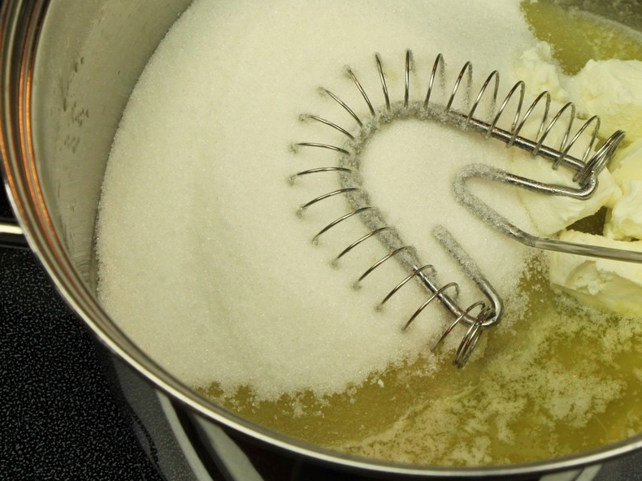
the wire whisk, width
A grasp on the wire whisk requires a jaw opening of about 2.8 in.
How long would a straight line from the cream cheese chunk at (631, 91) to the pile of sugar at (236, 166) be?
The vector from the cream cheese chunk at (631, 91) to the pile of sugar at (236, 166) has a length of 4.0 in.
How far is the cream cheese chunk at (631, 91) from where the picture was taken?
The estimated depth of the cream cheese chunk at (631, 91) from the camera is 12.8 in.
